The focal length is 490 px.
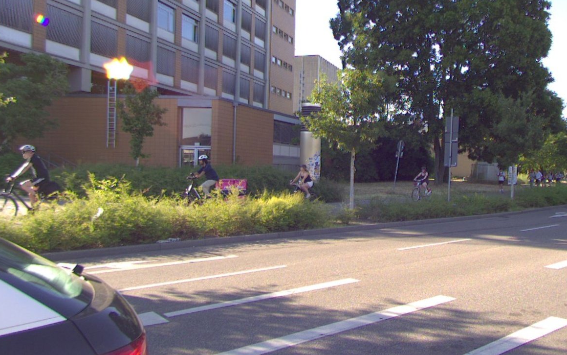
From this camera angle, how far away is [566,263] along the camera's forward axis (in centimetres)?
808

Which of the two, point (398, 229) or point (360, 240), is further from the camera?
point (398, 229)

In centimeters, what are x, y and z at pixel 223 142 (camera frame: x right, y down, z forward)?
(-331, -186, 2746)

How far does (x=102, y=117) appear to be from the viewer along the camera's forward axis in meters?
29.2

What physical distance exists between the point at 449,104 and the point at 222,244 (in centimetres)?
2374

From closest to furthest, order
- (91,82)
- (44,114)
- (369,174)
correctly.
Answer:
(44,114), (91,82), (369,174)

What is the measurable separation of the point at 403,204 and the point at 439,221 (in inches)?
55.5

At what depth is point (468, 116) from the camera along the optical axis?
30.1 m

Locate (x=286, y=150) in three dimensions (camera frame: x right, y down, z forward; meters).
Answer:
(0.26, -1.89, 34.86)

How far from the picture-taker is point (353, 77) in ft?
46.0

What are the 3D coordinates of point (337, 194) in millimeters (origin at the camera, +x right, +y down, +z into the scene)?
(2416, 710, 21623)

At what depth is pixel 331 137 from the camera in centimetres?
1446

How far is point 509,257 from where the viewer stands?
878cm

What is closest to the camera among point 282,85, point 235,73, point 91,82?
point 91,82

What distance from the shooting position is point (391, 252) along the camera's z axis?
9.38 meters

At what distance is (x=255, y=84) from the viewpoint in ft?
186

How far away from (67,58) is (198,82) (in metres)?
15.0

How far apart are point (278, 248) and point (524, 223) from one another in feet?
31.7

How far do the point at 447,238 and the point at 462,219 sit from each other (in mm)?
5691

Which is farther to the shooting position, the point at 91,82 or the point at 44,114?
the point at 91,82

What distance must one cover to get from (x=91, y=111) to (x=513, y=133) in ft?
76.1

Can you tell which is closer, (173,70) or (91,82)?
(91,82)

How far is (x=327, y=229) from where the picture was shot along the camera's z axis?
42.4 ft
